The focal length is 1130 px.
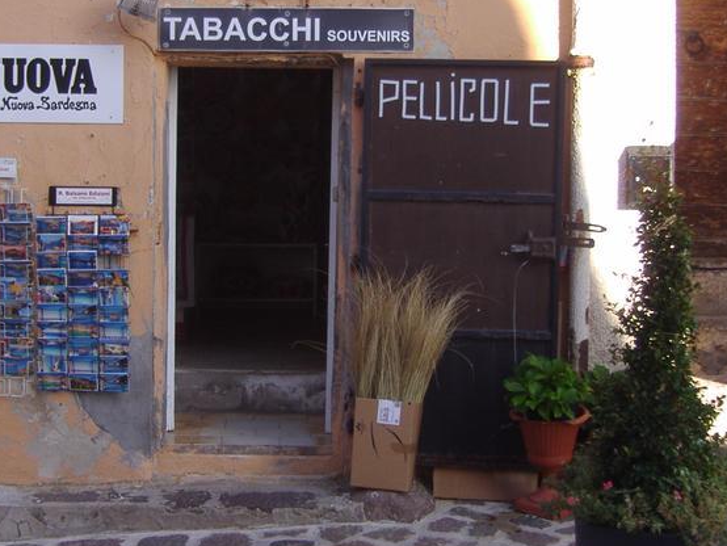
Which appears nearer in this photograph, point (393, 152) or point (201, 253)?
point (393, 152)

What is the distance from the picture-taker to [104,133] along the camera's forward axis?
19.0 ft

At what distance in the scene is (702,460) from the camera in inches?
162

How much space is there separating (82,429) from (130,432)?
26cm

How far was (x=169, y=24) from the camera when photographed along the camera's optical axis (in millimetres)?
5750

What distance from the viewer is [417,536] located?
5.54 m

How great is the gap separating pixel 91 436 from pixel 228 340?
2413mm

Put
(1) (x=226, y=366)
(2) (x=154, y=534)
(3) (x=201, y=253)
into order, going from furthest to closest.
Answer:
1. (3) (x=201, y=253)
2. (1) (x=226, y=366)
3. (2) (x=154, y=534)

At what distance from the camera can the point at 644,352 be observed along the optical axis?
419 cm

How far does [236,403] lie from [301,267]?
3463 mm

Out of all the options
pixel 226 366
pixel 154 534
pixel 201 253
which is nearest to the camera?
pixel 154 534

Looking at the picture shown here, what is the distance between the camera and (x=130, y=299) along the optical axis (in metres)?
5.87

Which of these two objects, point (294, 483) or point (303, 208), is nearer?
point (294, 483)

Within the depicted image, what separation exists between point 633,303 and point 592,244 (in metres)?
1.66

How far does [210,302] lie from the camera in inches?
393

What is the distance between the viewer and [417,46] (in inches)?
233

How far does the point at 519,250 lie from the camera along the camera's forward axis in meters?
5.93

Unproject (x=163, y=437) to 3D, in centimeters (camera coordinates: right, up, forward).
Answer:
(-107, -88, 602)

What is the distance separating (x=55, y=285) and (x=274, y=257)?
447 centimetres

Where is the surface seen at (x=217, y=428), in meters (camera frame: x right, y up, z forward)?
(-0.84, -0.89, 6.48)

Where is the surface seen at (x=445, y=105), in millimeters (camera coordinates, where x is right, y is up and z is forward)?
(419, 863, 5882)

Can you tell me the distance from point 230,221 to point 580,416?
529cm
